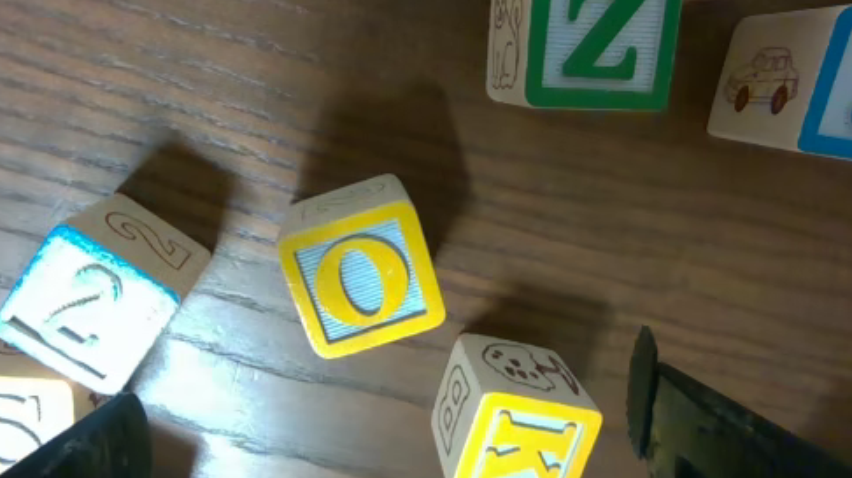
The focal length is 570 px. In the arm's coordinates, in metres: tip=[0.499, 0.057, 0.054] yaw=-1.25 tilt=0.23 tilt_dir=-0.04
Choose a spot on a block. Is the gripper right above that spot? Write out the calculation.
Block: pixel (355, 258)
Where the gripper would land: (363, 346)
Offset right in the picture ≈ -0.002 m
Offset up in the picture ≈ 0.020 m
Picture right, in the arm's axes = (cos(yaw), sin(yaw)) = (cos(-1.25), sin(-1.25)) = (0.315, -0.949)
Picture up, in the arm's axes = (-sin(yaw), cos(yaw)) = (0.949, 0.315)
Move = offset right × picture right + offset up × picture up = -0.002 × (0.315, -0.949) + 0.020 × (0.949, 0.315) = (0.018, 0.008) m
New position = tip + move = (0.499, 0.057) + (0.018, 0.008) = (0.517, 0.065) m
Distance to move = √(0.018² + 0.008²) = 0.01970 m
Lined up (within 0.02 m)? 0.01970 < 0.02, so yes
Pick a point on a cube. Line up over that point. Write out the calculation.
Cube: pixel (584, 13)
Where the gripper would land: (363, 346)
Offset right in the picture ≈ 0.043 m
Offset up in the picture ≈ 0.069 m
Picture right, in the arm's axes = (cos(yaw), sin(yaw)) = (cos(-1.25), sin(-1.25)) = (0.315, -0.949)
Picture up, in the arm's axes = (-sin(yaw), cos(yaw)) = (0.949, 0.315)
Move = offset right × picture right + offset up × picture up = 0.043 × (0.315, -0.949) + 0.069 × (0.949, 0.315) = (0.079, -0.019) m
New position = tip + move = (0.499, 0.057) + (0.079, -0.019) = (0.578, 0.038) m
Distance to move = √(0.079² + (-0.019)²) = 0.081 m
Lined up before moving (within 0.02 m)? 0.081 ≥ 0.02, so no
